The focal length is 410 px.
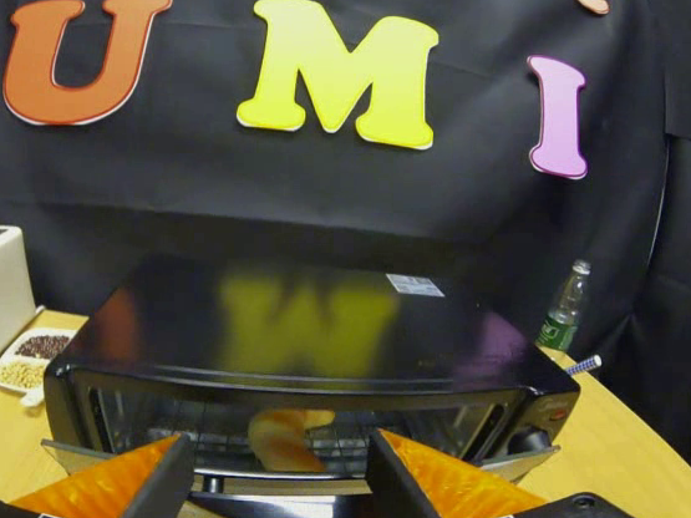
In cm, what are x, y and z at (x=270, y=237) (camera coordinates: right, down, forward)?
(-11.4, -3.9, 60.4)

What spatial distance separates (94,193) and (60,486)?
0.579 metres

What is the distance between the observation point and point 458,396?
18.9cm

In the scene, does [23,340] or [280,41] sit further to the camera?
[280,41]

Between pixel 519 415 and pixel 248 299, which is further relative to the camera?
pixel 248 299

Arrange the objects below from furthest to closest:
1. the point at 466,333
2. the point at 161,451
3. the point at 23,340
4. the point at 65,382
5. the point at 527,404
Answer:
the point at 23,340
the point at 466,333
the point at 527,404
the point at 65,382
the point at 161,451

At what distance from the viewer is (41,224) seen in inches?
20.16

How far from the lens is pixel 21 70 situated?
422 millimetres

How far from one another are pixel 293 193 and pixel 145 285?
374mm

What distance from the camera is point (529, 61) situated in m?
0.619

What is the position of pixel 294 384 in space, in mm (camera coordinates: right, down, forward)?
(-22, 66, 174)

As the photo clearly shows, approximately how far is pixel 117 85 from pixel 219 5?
226 mm

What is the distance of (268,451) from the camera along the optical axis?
0.257 metres

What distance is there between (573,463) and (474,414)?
25.4 cm

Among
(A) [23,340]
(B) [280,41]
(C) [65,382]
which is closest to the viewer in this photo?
(C) [65,382]

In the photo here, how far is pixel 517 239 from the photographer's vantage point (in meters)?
0.696

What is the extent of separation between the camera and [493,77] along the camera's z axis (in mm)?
617

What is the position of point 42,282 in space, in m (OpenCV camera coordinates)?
(-0.515, 0.041, 0.538)

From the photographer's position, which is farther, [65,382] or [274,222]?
[274,222]

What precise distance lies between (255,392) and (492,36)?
76.5 cm

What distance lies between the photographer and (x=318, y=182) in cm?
60.1

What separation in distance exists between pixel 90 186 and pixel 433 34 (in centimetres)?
64.5

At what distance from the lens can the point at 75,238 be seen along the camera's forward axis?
53.4 cm
